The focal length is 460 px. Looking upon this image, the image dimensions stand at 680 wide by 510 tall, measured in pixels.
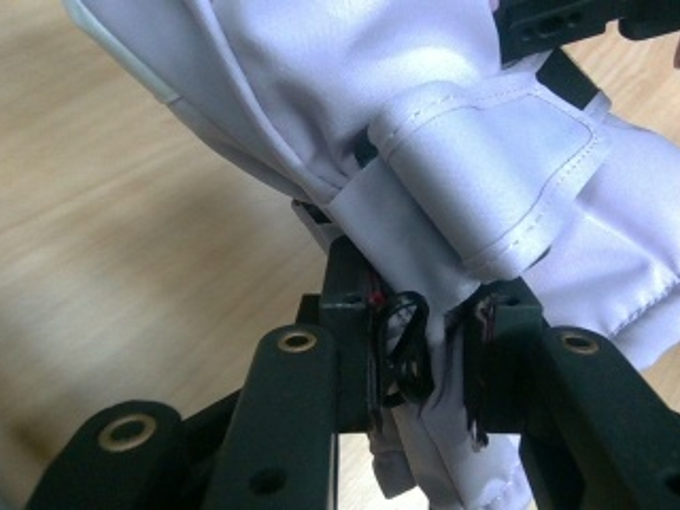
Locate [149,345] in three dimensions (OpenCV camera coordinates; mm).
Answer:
(-82, 39, 204)

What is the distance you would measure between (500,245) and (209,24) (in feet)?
0.20

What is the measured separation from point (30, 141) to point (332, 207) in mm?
207

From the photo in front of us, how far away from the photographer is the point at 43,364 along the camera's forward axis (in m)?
0.19

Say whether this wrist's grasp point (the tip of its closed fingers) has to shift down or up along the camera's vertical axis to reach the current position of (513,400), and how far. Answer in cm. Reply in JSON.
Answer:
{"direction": "down", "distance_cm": 1.8}

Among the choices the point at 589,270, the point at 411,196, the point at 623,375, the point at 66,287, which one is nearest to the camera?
the point at 623,375

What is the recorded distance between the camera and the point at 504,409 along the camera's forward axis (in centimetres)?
8.0

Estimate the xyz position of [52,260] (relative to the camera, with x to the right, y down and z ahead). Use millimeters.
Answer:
(-126, 2, 209)

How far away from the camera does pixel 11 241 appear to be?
20.9 cm

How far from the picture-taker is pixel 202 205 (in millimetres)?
233

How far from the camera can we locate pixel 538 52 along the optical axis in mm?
101

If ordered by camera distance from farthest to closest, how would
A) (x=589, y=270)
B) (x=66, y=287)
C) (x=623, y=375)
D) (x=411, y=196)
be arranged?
1. (x=66, y=287)
2. (x=589, y=270)
3. (x=411, y=196)
4. (x=623, y=375)

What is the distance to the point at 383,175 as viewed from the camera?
0.275ft

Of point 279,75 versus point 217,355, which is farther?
point 217,355

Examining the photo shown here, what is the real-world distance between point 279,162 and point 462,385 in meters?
0.06

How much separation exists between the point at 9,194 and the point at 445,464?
223 millimetres

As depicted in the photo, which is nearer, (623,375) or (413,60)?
(623,375)

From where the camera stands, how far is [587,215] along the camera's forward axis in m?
0.12

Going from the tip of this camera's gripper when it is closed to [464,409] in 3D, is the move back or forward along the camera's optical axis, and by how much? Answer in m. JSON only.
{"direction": "back", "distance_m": 0.025}

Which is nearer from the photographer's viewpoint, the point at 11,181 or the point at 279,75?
the point at 279,75

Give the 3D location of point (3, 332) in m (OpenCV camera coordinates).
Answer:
(-0.137, 0.032, 0.195)

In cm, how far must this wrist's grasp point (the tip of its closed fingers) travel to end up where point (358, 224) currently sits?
3.2

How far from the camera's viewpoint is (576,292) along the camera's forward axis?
109mm

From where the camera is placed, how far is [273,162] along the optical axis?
0.09 m

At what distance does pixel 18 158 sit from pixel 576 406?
0.25 meters

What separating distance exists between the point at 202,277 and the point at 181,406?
0.190 feet

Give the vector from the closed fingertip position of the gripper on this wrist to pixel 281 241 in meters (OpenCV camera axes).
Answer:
(-0.045, -0.014, 0.121)
